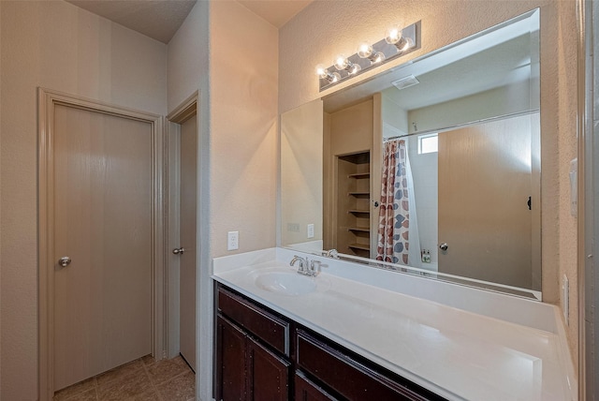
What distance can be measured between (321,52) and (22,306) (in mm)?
2501

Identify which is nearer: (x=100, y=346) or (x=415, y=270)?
(x=415, y=270)

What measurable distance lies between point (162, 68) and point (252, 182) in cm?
139

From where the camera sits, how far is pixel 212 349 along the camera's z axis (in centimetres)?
160

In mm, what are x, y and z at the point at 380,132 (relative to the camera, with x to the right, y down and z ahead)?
(452, -379, 1388)

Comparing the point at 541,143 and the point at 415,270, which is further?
the point at 415,270

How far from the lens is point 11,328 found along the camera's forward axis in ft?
4.98

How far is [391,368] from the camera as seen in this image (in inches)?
28.7

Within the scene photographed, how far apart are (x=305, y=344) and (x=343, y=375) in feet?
0.63

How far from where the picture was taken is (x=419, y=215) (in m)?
1.25

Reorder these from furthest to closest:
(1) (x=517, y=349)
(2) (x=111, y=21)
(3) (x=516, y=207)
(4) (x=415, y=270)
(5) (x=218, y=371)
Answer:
1. (2) (x=111, y=21)
2. (5) (x=218, y=371)
3. (4) (x=415, y=270)
4. (3) (x=516, y=207)
5. (1) (x=517, y=349)

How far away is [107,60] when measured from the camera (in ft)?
6.24

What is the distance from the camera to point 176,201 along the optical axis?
2.20 meters

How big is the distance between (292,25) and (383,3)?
77 cm

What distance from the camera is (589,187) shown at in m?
0.36

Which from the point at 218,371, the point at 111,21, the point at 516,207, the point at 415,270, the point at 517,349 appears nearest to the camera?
the point at 517,349

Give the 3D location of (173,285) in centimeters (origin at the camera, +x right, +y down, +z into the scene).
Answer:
(-111, 75, 219)

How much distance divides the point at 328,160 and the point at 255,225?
27.4 inches

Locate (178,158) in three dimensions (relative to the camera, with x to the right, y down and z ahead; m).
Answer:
(-1.08, -0.37, 2.22)

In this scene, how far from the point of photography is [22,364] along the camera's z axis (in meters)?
1.54

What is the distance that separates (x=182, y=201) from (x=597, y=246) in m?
2.33

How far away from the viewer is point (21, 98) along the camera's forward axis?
61.2 inches

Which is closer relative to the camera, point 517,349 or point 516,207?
point 517,349
